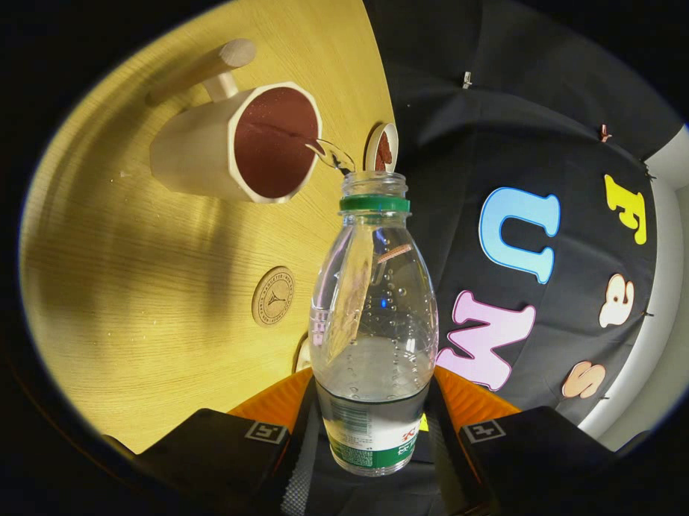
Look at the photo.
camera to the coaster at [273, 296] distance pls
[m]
0.314 m

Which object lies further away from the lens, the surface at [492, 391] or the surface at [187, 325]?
the surface at [492, 391]

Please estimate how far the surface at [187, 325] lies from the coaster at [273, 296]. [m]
0.137 m

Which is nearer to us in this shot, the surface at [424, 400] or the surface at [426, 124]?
the surface at [424, 400]

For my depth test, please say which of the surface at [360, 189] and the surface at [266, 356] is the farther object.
the surface at [266, 356]

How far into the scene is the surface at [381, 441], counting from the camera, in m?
0.089 m

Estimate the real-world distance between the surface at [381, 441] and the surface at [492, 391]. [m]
0.771 m

